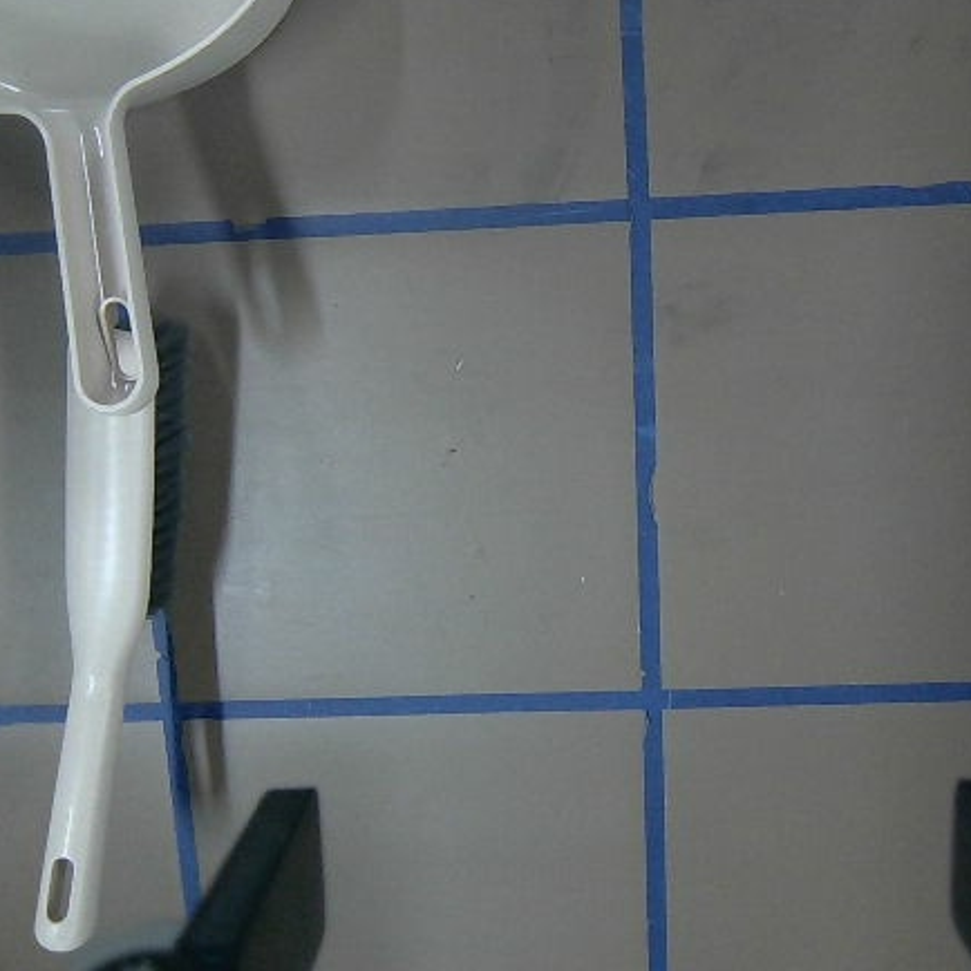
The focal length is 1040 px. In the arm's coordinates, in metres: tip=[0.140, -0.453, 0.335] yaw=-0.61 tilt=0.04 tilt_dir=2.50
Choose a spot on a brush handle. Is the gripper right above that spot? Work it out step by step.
Brush handle: pixel (108, 446)
Going straight down, the gripper lands at: (618, 484)
Gap right in the image ≈ -0.218 m
Gap up in the image ≈ 0.029 m
Image right, in the arm's axes = (cos(yaw), sin(yaw)) = (cos(-0.61), sin(-0.61)) = (0.820, -0.573)
Image up, in the arm's axes = (-sin(yaw), cos(yaw)) = (0.573, 0.820)
Move = gap right × image right + gap up × image up = -0.218 × (0.820, -0.573) + 0.029 × (0.573, 0.820) = (-0.162, 0.149) m
New position = tip + move = (0.140, -0.453) + (-0.162, 0.149) = (-0.022, -0.304) m
Distance to move = √((-0.162)² + 0.149²) = 0.220 m
Lined up (within 0.02 m)? 0.220 ≥ 0.02, so no
